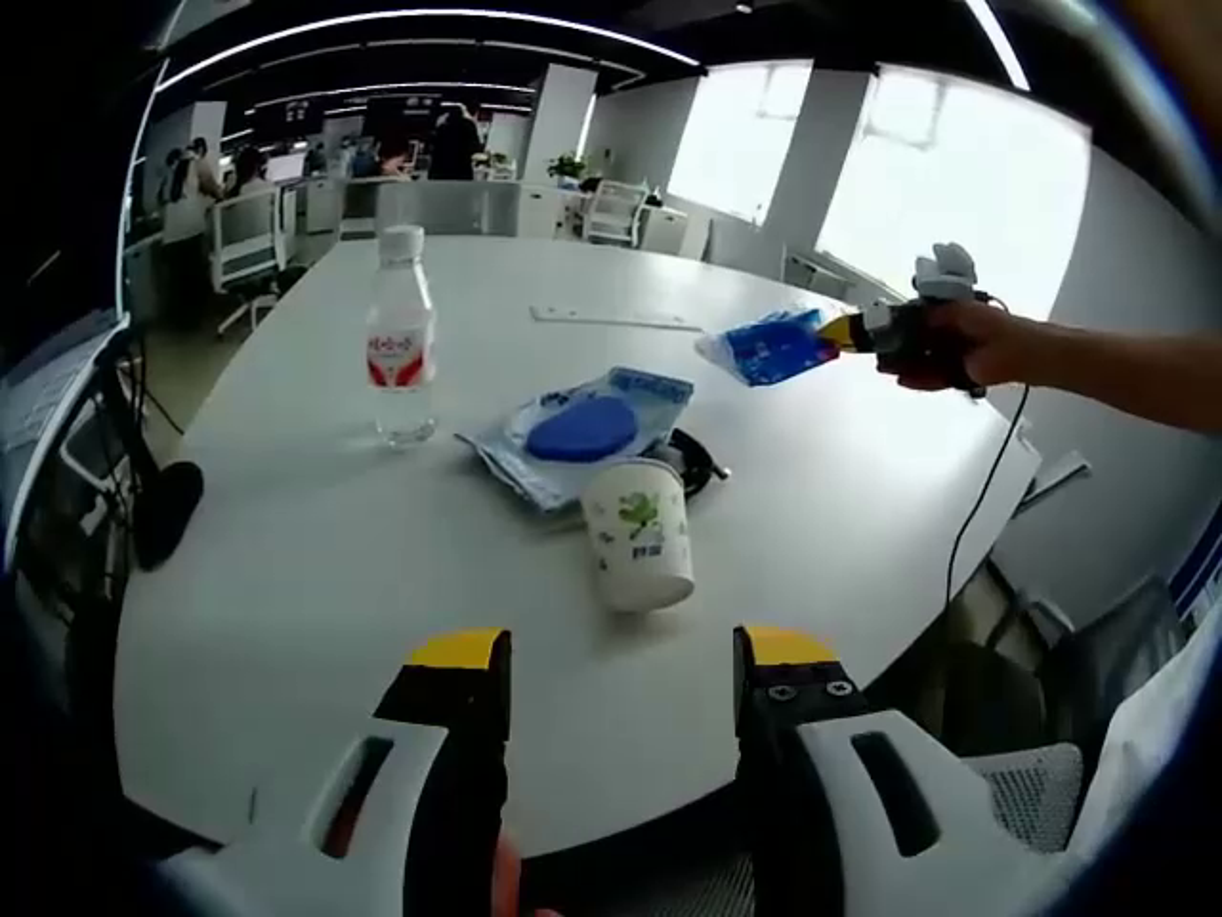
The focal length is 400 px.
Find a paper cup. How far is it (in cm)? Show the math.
Position in the image: (638, 532)
Opposite edges: (626, 461), (651, 610)
Span in pixels = √((651 - 626)² + (610 - 461)²) = 151 px
Real span ≈ 9.2 cm
Depth = focal length × real span / span in pixels = 400 × 9.2 / 151 = 24.4 cm
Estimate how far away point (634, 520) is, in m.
0.227
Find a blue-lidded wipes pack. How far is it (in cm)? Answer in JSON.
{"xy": [583, 430], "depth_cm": 33.8}
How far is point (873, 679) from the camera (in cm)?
22.3
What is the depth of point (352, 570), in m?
0.205
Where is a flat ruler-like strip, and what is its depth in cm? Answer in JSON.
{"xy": [615, 318], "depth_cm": 61.0}
